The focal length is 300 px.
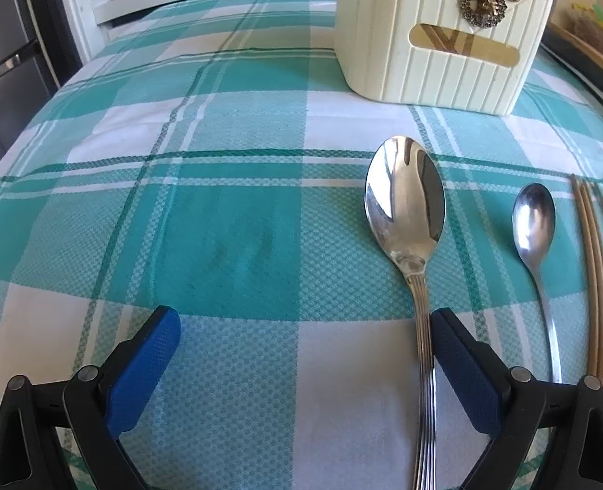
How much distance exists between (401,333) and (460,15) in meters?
0.19

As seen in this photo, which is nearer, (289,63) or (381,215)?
(381,215)

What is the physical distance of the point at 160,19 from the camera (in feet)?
1.25

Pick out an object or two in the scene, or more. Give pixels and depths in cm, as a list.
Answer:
- cream utensil holder [440, 38]: 14.6 cm
- large steel spoon [406, 216]: 12.9 cm
- small steel spoon [533, 225]: 11.9 cm

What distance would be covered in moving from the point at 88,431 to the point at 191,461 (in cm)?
5.4

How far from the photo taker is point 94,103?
0.22m

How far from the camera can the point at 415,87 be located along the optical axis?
0.601 ft

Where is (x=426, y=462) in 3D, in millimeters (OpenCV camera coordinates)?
(45, 81, 80)

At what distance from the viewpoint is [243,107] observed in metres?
0.19

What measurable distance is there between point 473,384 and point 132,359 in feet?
0.34

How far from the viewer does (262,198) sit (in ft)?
0.48

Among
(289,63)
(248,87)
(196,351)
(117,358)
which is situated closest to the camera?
(117,358)

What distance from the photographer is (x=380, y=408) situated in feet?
0.31

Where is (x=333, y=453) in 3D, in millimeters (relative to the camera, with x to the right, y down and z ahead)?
(11, 74, 86)

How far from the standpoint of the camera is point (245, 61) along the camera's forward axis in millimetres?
237

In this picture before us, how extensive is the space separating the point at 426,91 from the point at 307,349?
0.637 ft

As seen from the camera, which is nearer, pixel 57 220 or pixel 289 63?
pixel 57 220

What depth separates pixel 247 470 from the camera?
83 millimetres
